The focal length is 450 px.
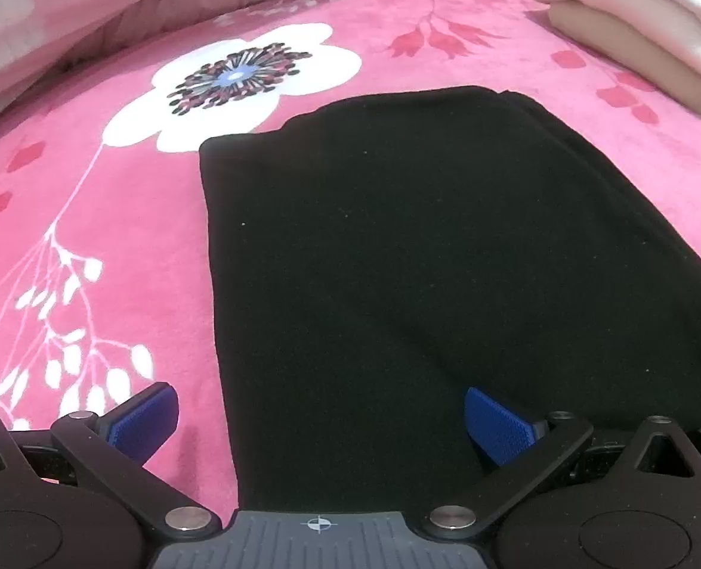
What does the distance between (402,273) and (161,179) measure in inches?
7.76

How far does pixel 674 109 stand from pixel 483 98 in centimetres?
21.7

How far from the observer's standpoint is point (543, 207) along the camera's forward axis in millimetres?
200

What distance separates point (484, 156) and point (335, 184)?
0.083 metres

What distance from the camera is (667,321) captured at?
0.504ft

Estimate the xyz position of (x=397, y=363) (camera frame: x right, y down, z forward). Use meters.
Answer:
(0.017, 0.029, 0.161)

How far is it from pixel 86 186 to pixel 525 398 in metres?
0.332

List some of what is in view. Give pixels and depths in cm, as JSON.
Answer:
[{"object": "bed", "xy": [21, 249], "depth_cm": 25.8}, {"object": "black garment", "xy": [409, 262], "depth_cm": 18.8}]

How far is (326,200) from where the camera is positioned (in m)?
0.219

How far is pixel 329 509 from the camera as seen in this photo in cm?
12.3

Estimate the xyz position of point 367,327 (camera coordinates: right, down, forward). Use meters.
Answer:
(0.007, 0.017, 0.172)

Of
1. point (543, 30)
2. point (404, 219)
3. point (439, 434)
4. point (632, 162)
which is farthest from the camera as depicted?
point (543, 30)

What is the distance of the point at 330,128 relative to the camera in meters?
0.258

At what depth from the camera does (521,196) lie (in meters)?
0.206

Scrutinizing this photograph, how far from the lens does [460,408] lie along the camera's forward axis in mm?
147

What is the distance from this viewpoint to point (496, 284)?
17.6 cm

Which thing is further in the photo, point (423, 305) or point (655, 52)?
point (655, 52)

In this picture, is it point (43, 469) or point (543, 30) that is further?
point (543, 30)
